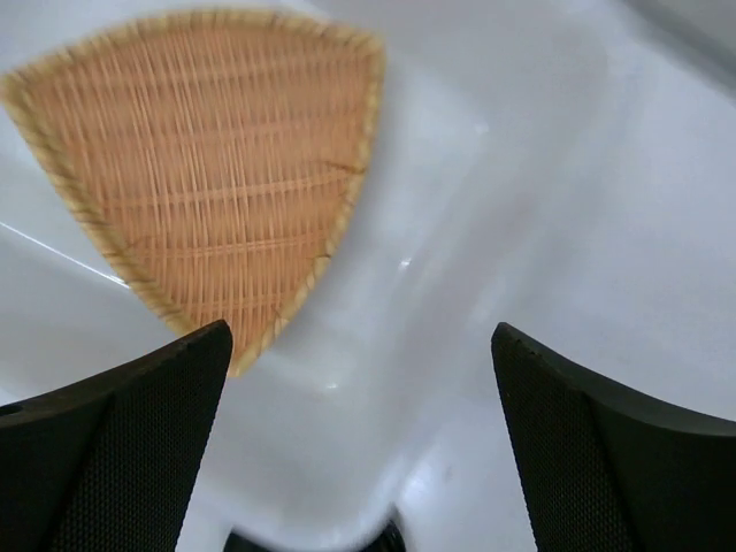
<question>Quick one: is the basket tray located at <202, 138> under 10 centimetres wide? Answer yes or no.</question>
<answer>no</answer>
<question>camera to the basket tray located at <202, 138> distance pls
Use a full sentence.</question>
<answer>The distance from the camera to the basket tray located at <202, 138> is 0.299 metres.</answer>
